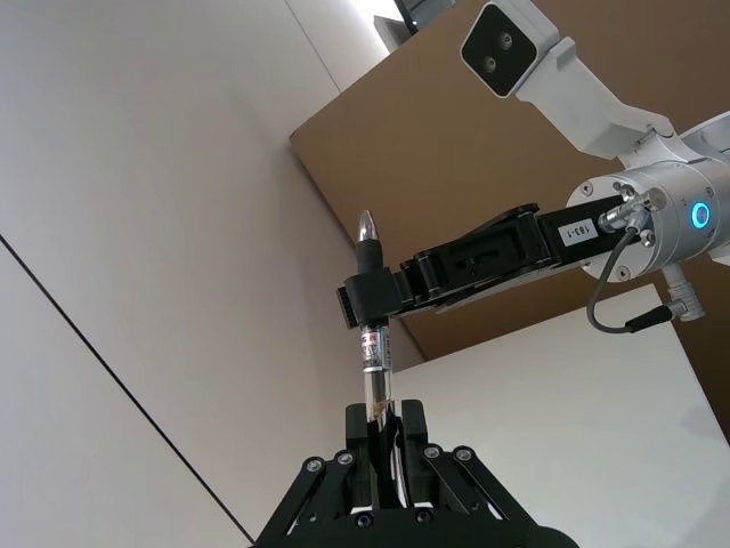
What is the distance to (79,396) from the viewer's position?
1.516 ft

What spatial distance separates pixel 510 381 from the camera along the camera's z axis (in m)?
0.692

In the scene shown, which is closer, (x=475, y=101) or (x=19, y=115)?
(x=19, y=115)

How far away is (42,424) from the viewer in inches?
16.87

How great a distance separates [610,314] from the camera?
28.47 inches

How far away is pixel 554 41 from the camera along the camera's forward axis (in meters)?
0.246

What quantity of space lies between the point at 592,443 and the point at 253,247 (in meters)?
0.541

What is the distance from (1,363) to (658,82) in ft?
2.852

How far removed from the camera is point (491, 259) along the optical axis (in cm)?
17.3

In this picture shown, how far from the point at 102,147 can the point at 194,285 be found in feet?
0.685

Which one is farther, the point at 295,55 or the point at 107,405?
the point at 295,55

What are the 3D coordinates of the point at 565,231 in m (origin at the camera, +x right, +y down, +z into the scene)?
(0.090, -0.016, 0.203)

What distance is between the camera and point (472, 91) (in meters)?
0.717

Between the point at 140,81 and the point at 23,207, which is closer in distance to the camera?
the point at 23,207

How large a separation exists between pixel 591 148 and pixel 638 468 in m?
0.366

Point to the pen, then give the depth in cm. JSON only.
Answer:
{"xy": [375, 368], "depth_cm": 17.6}

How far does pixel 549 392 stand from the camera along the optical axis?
2.062 ft

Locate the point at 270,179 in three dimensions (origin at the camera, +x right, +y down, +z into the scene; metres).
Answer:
(-0.171, -0.155, 0.799)
